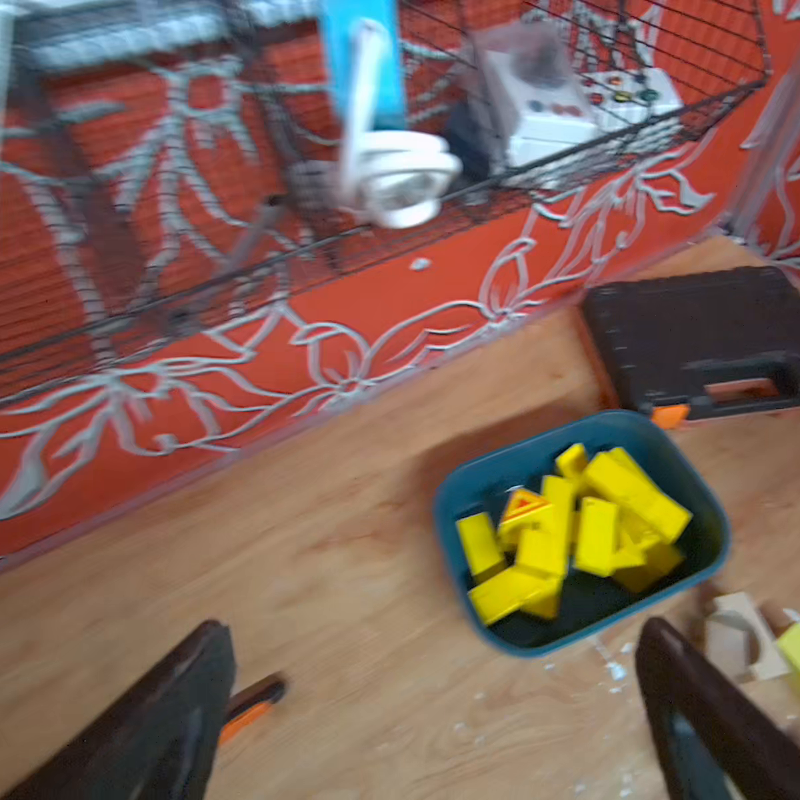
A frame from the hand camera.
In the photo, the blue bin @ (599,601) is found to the right of the gripper.
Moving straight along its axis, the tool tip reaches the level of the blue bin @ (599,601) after 22.4 cm.
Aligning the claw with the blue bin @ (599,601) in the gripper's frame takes 15.7 cm to the right and 26.4 cm down.
